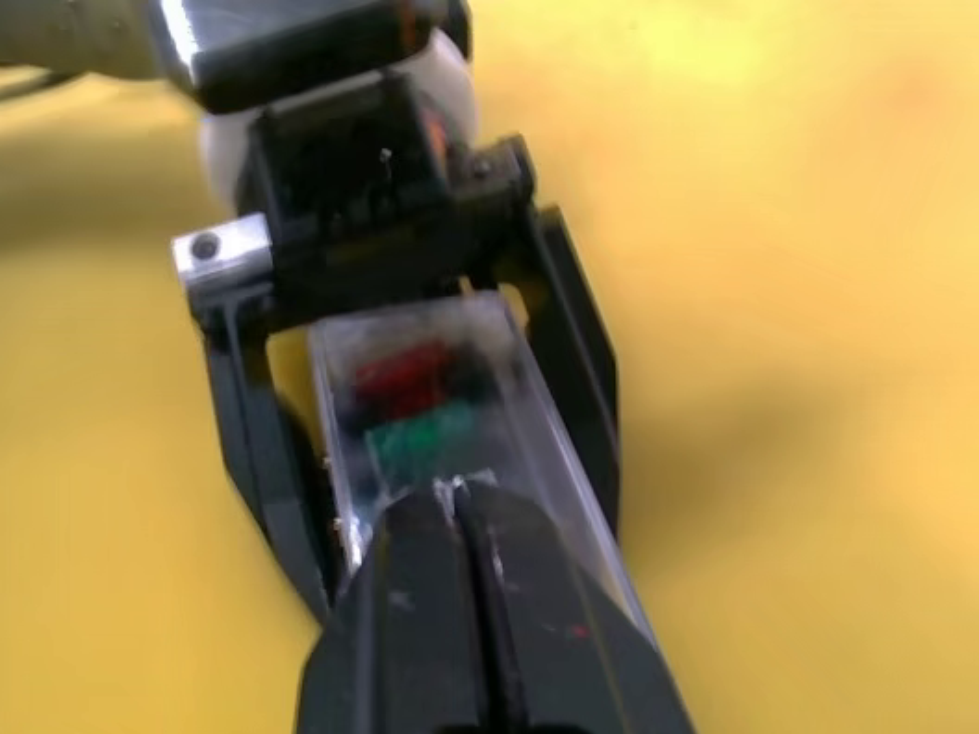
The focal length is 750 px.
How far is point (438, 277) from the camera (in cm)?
16.5
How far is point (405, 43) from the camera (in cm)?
12.3
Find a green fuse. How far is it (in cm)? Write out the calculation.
Location: (416, 449)
Opposite edges: (377, 463), (471, 432)
Span in the image = √((471 − 377)² + (463 − 432)²) = 99 px
Physical span ≈ 1.6 cm
Depth = focal length × physical span / span in the image = 750 × 1.6 / 99 = 12.1 cm
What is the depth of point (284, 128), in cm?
14.5
